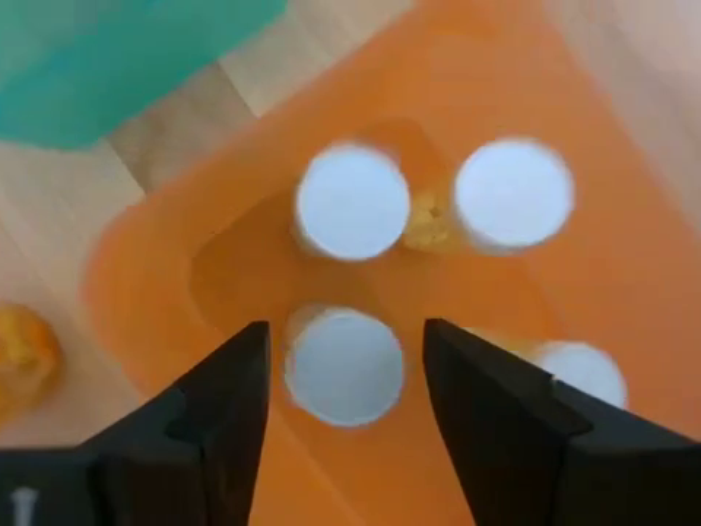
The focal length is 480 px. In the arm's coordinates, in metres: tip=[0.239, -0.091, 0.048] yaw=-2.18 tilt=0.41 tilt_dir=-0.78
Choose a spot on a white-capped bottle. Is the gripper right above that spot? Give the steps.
White-capped bottle: pixel (345, 367)
Spot straight below the gripper: (350, 344)
Offset right in the image: about -0.002 m
Offset up in the image: about -0.005 m
Image right, in the arm's axes = (cos(yaw), sin(yaw)) = (cos(-2.18), sin(-2.18)) = (-0.572, -0.820)
Image up, in the arm's axes = (-sin(yaw), cos(yaw)) = (0.820, -0.572)
Move = offset right * image right + offset up * image up = -0.002 * (-0.572, -0.820) + (-0.005) * (0.820, -0.572) = (-0.003, 0.004) m
Target = tip + move = (0.239, -0.091) + (-0.003, 0.004) = (0.236, -0.087) m
Length of the move = sqrt((-0.003)^2 + 0.004^2) = 0.005 m
Lined up (within 0.02 m)? 0.005 < 0.02, so yes
